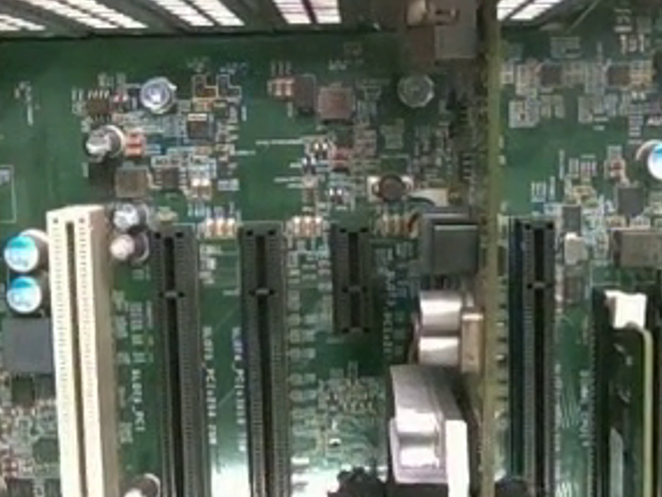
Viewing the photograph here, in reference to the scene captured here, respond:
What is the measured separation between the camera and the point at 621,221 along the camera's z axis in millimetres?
211

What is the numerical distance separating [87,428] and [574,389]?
0.371 ft

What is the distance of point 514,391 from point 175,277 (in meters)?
0.08

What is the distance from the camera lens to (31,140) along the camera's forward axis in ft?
0.70

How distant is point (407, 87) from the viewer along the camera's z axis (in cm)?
20.8

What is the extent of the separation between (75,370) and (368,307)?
0.220ft

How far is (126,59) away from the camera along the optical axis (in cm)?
21.1

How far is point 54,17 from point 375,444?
0.391ft

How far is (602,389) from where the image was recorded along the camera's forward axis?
0.691 ft

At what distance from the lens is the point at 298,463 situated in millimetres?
220

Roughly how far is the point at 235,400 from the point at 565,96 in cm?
10.5

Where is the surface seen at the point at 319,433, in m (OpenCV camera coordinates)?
(-0.002, 0.044, 0.219)

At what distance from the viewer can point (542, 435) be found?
0.702 ft

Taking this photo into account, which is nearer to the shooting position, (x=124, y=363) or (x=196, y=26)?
(x=196, y=26)

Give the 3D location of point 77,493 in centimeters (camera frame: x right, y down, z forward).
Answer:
(-5.6, 5.5, 21.0)

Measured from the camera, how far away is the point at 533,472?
215mm

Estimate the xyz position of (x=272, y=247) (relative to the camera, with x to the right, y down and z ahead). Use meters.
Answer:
(-0.013, 0.000, 0.213)

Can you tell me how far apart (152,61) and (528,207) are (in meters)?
0.09

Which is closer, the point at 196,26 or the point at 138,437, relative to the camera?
the point at 196,26

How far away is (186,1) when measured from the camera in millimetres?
157
